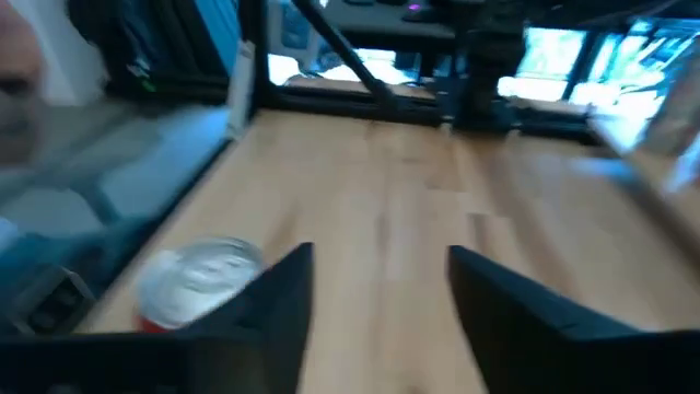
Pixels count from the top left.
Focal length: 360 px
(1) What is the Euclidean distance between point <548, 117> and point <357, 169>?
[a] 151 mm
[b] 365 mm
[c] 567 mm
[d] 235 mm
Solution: [b] 365 mm
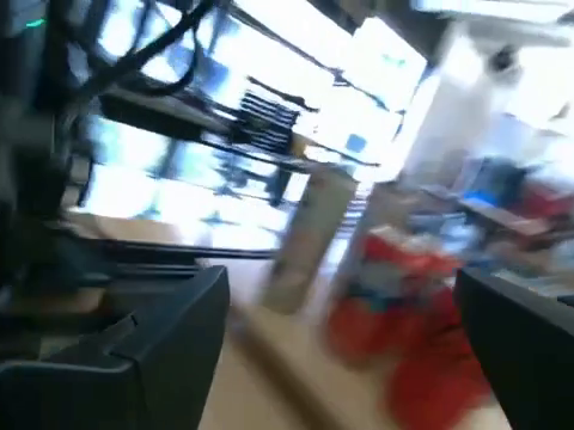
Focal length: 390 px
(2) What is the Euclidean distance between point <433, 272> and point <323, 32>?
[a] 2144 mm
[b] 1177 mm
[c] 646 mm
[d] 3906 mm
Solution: [d] 3906 mm
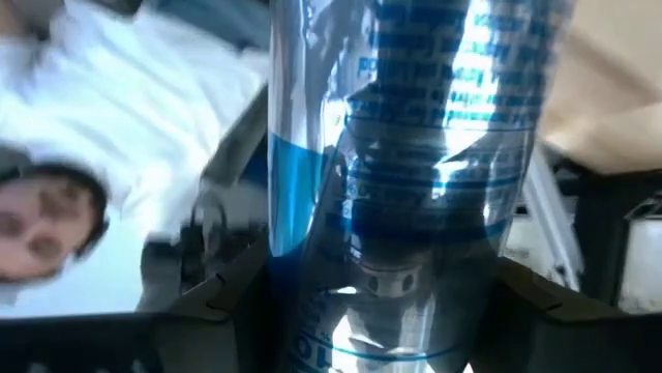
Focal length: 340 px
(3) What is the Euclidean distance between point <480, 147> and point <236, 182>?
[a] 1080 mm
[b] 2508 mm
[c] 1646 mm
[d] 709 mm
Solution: [d] 709 mm
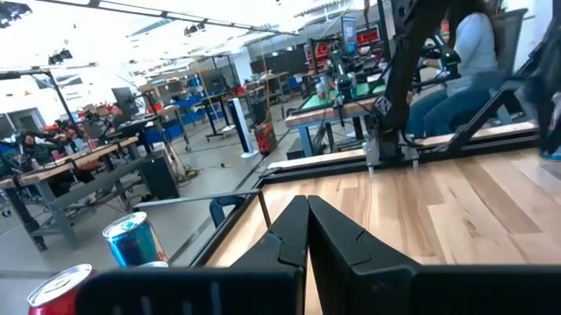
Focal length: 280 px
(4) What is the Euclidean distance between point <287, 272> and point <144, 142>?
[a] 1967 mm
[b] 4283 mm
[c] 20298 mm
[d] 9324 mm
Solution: [b] 4283 mm
